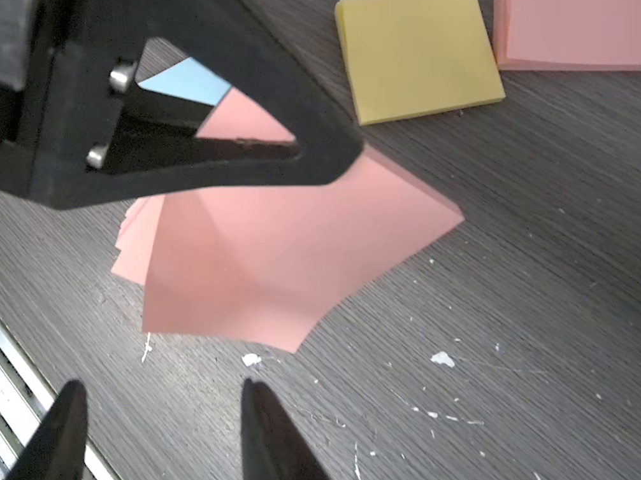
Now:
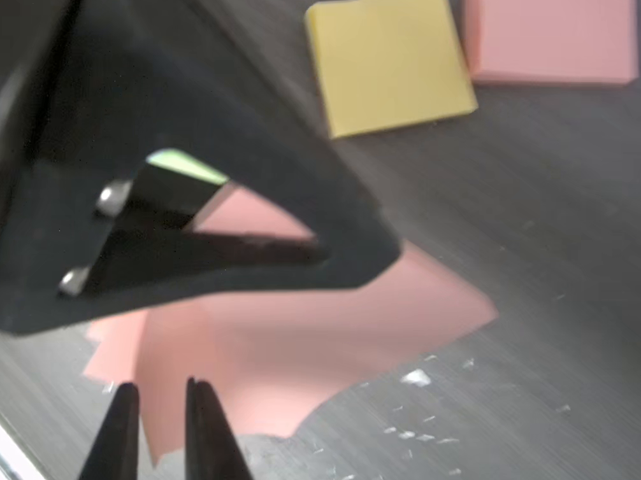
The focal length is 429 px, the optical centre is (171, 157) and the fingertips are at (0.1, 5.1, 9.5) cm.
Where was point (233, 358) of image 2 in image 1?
[236, 274]
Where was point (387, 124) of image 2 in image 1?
[412, 111]
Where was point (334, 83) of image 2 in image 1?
[360, 72]
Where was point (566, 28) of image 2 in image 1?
[598, 15]
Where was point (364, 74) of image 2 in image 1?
[390, 63]
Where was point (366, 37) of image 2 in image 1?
[393, 27]
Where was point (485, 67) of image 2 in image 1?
[512, 53]
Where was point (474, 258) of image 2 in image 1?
[501, 243]
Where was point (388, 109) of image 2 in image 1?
[413, 96]
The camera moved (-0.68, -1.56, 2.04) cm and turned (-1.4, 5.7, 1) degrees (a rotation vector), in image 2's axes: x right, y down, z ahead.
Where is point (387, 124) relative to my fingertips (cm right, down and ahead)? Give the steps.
In image 1: (412, 111)
Lens distortion: small
Corrected for the turn = (412, 111) rotated by (1.4, -5.7, -1) degrees = (358, 99)
Disparity in x = 358 - 387 = -29 px
Pixels from centre = 358 - 171 = 187 px
Depth = (focal length * move right - pixels from centre * move ahead) / disparity = (429 * (-0.68) - 187 * 2.04) / (-29) = (-291.72 - 381.48) / (-29) = -673.2 / (-29) = 23.2 cm
Right of the camera = (x - centre x) * depth / focal length = (387 - 171) * 23.2 / 429 = 11.7 cm
Down from the camera = (y - centre y) * depth / focal length = (124 - 157) * 23.2 / 429 = -1.8 cm
From the fingertips = (right, down, depth) - fingertips = (11.7, -1.8, 23.2) - (0.1, 5.1, 9.5) = (11.6, -6.9, 13.7) cm
Between the fingers? no
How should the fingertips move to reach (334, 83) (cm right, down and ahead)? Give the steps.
In image 1: (360, 72)
Lens distortion: small
Corrected for the turn = (360, 72) rotated by (1.4, -5.7, -1) degrees = (310, 62)
Disparity in x = 310 - 334 = -24 px
Pixels from centre = 310 - 171 = 139 px
Depth = (focal length * move right - pixels from centre * move ahead) / disparity = (429 * (-0.68) - 139 * 2.04) / (-24) = (-291.72 - 283.56) / (-24) = -575.28 / (-24) = 24.0 cm
Right of the camera ≈ 9.2 cm
Down from the camera ≈ -3.9 cm
From the fingertips = (right, down, depth) - fingertips = (9.2, -3.9, 24.0) - (0.1, 5.1, 9.5) = (9.1, -9.0, 14.5) cm
Between the fingers? no
